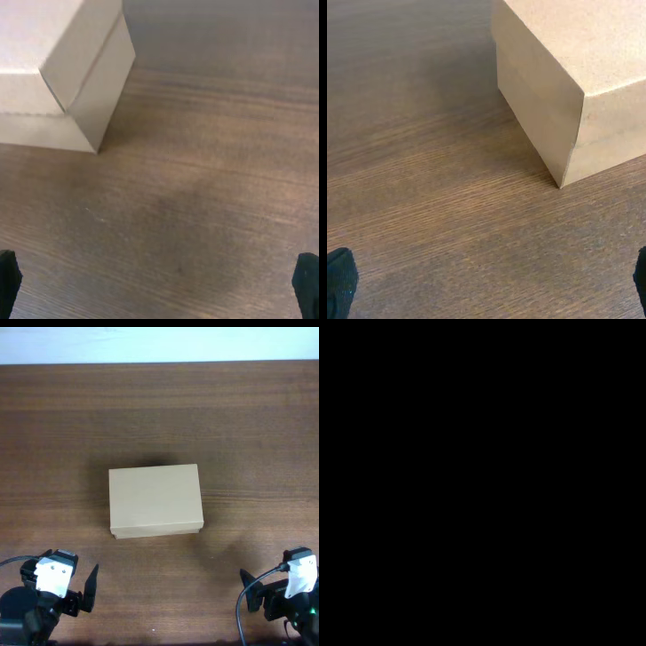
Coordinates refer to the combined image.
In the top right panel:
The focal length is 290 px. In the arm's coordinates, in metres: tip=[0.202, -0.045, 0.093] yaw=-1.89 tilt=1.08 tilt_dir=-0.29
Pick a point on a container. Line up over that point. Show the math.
Container: at (632, 80)
Spot straight below the gripper: (504, 310)
Gap right in the image ≈ 0.070 m
Gap up in the image ≈ 0.096 m
Image right, in the arm's axes = (cos(yaw), sin(yaw)) = (cos(-1.89), sin(-1.89)) = (-0.314, -0.949)
Image up, in the arm's axes = (-sin(yaw), cos(yaw)) = (0.949, -0.314)
Move = gap right * image right + gap up * image up = 0.070 * (-0.314, -0.949) + 0.096 * (0.949, -0.314) = (0.069, -0.097) m
Goal = tip + move = (0.202, -0.045) + (0.069, -0.097) = (0.271, -0.142) m
Length of the move = sqrt(0.069^2 + (-0.097)^2) = 0.119 m
Lined up to begin with (within 0.02 m)? 0.119 >= 0.02, so no
